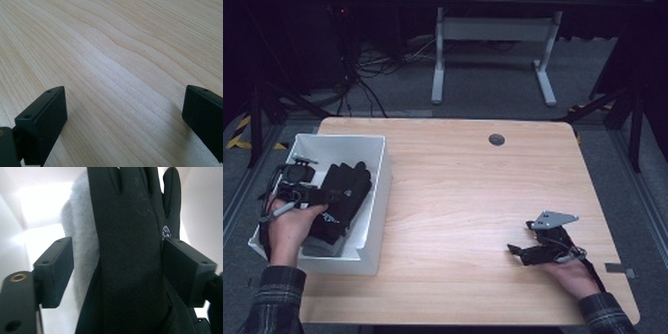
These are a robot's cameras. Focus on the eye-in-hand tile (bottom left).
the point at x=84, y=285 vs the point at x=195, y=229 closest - The point at x=84, y=285
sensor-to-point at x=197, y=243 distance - 0.218 m
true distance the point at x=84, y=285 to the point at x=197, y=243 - 0.167 m
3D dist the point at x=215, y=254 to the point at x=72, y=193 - 0.216 m
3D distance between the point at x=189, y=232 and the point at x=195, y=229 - 0.010 m
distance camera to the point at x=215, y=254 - 0.217 m
